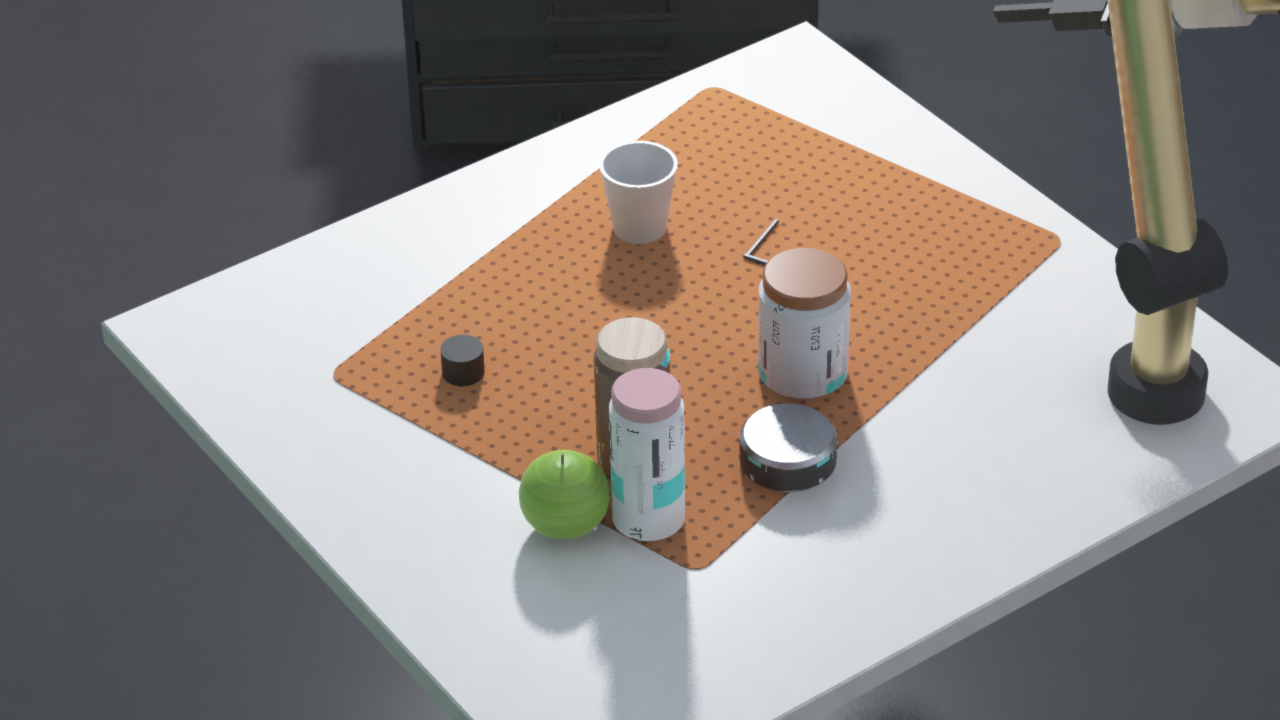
| sensor-to-cup at pixel (639, 189) distance (m) | 2.9 |
| sensor-to-jar at pixel (804, 323) distance (m) | 2.7 |
| sensor-to-spot at pixel (834, 267) distance (m) | 2.8 |
| sensor-to-spot at pixel (524, 502) distance (m) | 2.6 |
| sensor-to-spot at pixel (922, 153) distance (m) | 3.1 |
| sensor-to-hex key at pixel (758, 243) distance (m) | 3.0 |
